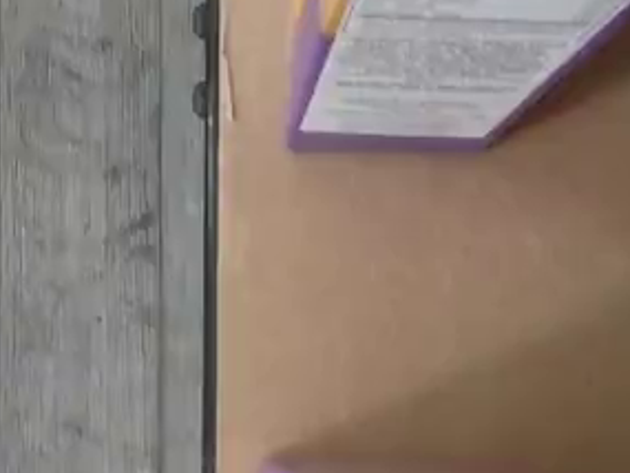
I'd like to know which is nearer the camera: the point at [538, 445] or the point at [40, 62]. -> point at [538, 445]
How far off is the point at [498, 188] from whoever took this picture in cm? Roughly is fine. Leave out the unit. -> 32
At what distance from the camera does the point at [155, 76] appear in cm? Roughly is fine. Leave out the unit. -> 39
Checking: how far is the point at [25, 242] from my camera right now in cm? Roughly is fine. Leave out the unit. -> 38
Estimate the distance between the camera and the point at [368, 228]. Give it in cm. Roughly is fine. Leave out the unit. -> 32
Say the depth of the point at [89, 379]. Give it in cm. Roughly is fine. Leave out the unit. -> 38
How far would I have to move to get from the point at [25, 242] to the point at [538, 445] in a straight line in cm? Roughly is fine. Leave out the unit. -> 16
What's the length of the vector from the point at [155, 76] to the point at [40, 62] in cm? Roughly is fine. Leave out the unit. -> 3
